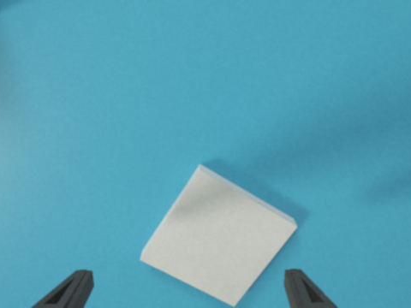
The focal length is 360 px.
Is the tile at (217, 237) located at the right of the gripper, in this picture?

Yes.

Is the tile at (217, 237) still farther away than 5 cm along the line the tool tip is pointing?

No.

